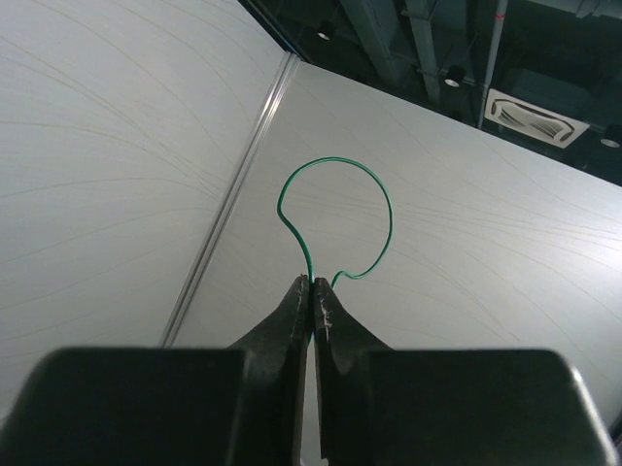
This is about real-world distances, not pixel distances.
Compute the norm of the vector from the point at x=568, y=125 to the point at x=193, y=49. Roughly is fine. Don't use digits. three hundred thirty-six centimetres
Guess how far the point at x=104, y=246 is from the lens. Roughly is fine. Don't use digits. seventy-three centimetres
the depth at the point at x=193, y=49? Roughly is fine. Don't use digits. sixty-seven centimetres
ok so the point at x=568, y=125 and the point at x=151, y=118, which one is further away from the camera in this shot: the point at x=568, y=125
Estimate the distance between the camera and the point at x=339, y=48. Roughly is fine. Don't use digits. three hundred eighty-four centimetres
